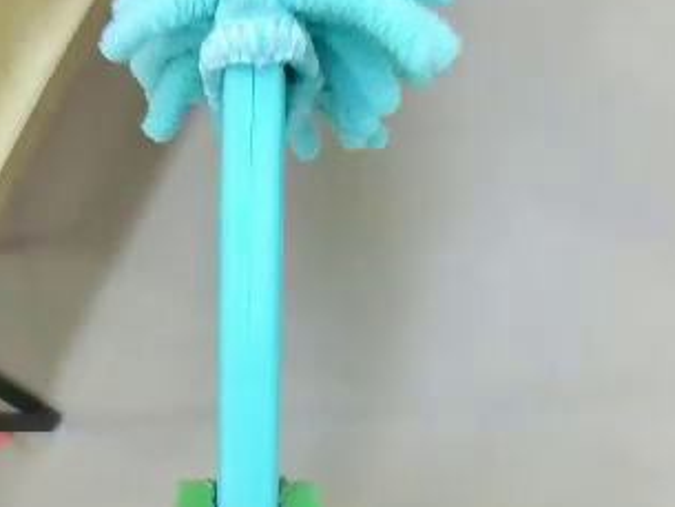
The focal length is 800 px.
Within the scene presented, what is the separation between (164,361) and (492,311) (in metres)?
0.176

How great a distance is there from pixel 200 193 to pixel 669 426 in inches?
11.17

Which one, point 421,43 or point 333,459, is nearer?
point 421,43

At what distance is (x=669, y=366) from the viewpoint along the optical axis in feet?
1.307

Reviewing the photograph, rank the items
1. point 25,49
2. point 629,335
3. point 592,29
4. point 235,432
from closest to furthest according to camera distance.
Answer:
1. point 235,432
2. point 25,49
3. point 629,335
4. point 592,29

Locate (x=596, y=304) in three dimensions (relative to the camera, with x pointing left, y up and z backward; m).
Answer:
(-0.137, -0.025, -0.409)

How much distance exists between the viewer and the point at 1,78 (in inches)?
11.35

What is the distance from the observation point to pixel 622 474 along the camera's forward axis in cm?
39.0

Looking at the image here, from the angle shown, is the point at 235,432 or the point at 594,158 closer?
the point at 235,432

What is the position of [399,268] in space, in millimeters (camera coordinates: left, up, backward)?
(-33, -8, -423)

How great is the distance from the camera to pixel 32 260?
0.444 m

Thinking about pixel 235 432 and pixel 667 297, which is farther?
pixel 667 297

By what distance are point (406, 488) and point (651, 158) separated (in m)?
0.222

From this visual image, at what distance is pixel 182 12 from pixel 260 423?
0.064 m

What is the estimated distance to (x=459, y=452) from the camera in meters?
0.400

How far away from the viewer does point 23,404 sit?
1.390ft

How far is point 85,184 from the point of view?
1.478 ft

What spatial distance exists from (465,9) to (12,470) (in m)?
0.372

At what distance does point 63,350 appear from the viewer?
431 millimetres

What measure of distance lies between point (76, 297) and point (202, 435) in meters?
0.107

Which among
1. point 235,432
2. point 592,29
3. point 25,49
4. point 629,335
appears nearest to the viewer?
point 235,432

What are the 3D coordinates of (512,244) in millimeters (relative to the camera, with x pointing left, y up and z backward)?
(-93, 5, -420)

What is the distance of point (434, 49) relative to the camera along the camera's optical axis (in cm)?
12.4
